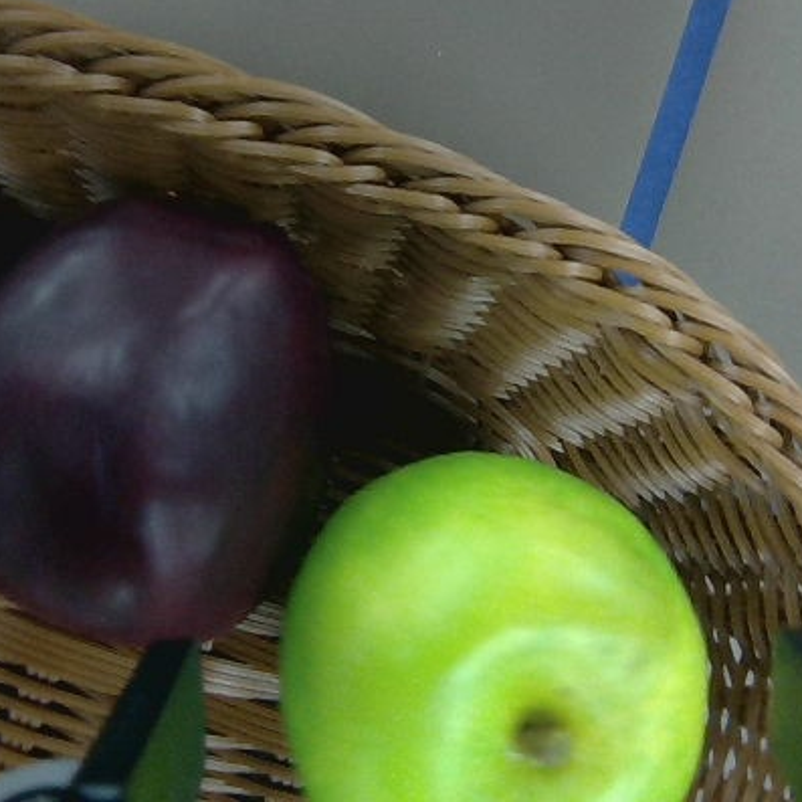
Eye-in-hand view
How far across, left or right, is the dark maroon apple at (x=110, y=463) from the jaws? 6.4 centimeters left.
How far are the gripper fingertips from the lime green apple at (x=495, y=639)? 0.5 centimeters.
